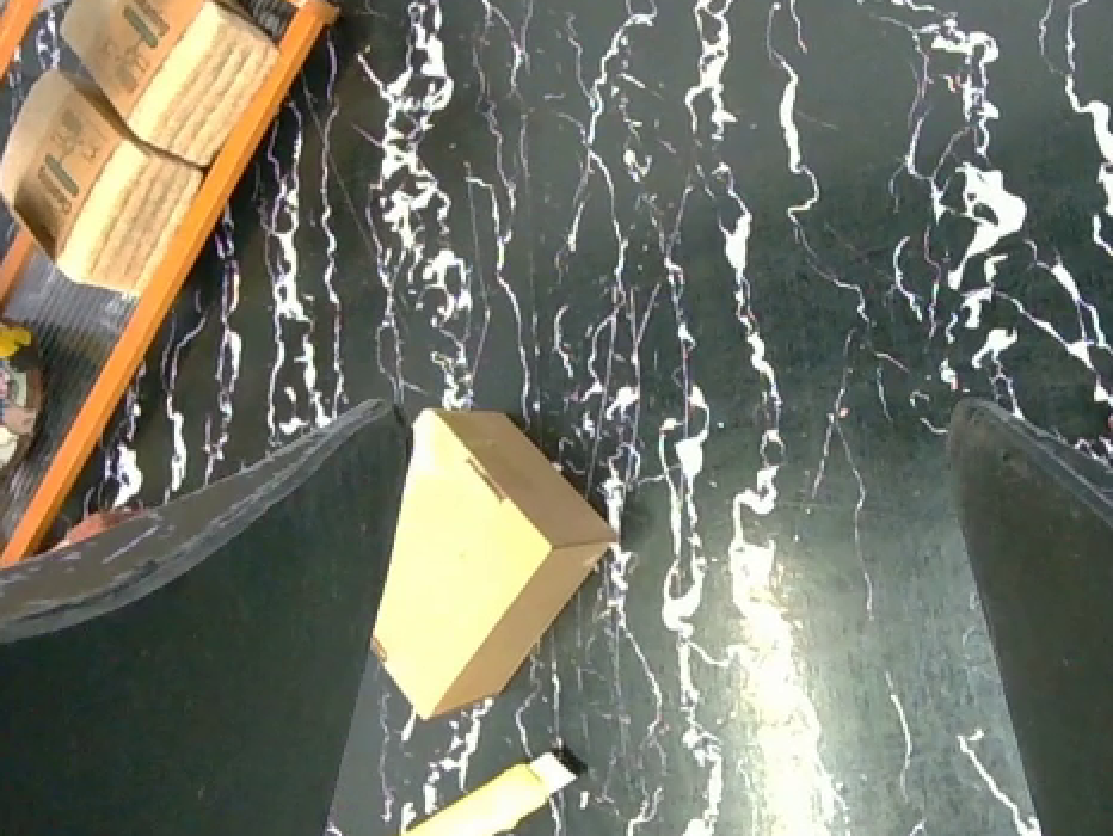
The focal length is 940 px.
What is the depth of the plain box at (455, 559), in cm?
45.5
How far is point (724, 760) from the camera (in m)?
0.440
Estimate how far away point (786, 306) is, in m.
0.462
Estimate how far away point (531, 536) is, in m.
0.434
